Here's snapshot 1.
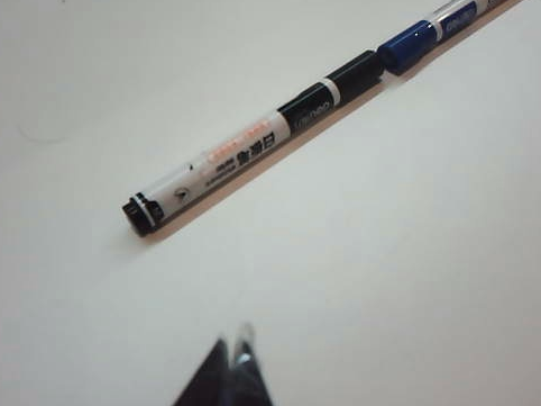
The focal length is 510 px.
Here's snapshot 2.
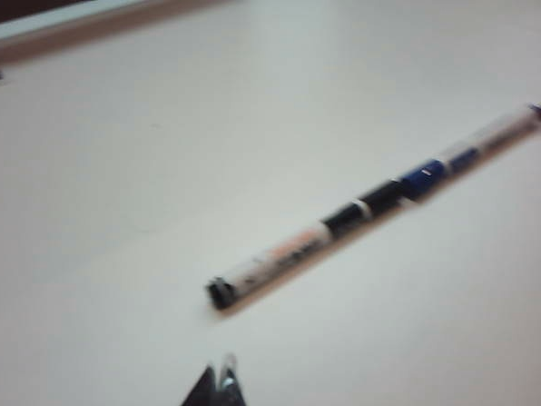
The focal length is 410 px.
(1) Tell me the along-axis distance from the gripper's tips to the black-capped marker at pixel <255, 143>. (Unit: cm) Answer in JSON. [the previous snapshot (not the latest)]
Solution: {"estimate_cm": 13.5}
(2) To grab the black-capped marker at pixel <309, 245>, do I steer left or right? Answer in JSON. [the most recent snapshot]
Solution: {"estimate": "right"}
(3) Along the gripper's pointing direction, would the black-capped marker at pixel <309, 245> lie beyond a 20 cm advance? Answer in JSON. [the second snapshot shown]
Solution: {"estimate": false}
